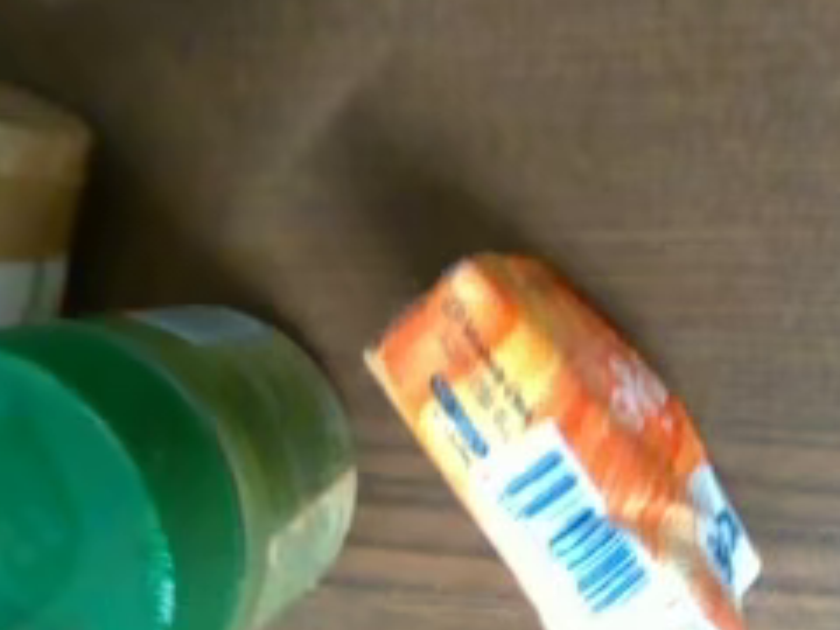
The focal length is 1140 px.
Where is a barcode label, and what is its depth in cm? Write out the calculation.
Pixel: (537, 484)
Opposite edges: (509, 444), (618, 599)
Apparent size = sqrt((618 - 509)^2 + (599 - 444)^2) = 189 px
True size ≈ 2.8 cm
Distance from the camera = focal length * true size / apparent size = 1140 * 2.8 / 189 = 16.9 cm
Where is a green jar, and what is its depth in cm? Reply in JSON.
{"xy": [71, 512], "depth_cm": 16.1}
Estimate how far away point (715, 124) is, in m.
0.211
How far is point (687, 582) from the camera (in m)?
0.173
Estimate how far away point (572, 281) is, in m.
0.220
